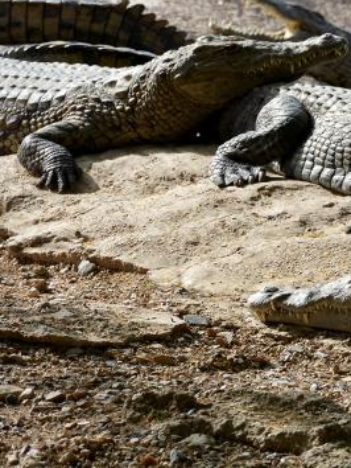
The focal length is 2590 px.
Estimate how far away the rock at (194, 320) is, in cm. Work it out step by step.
Edge pixels: (181, 318), (211, 320)
Real span ≈ 10.5 cm
Span in pixels = sqrt((211 - 181)^2 + (320 - 318)^2) = 30 px
Depth = focal length * real span / span in pixels = 2590 * 10.5 / 30 = 906.5 cm
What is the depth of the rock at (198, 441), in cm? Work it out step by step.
Edge pixels: (180, 441), (211, 445)
Real span ≈ 7.7 cm
Span in pixels = sqrt((211 - 180)^2 + (445 - 441)^2) = 31 px
Depth = focal length * real span / span in pixels = 2590 * 7.7 / 31 = 643.3 cm
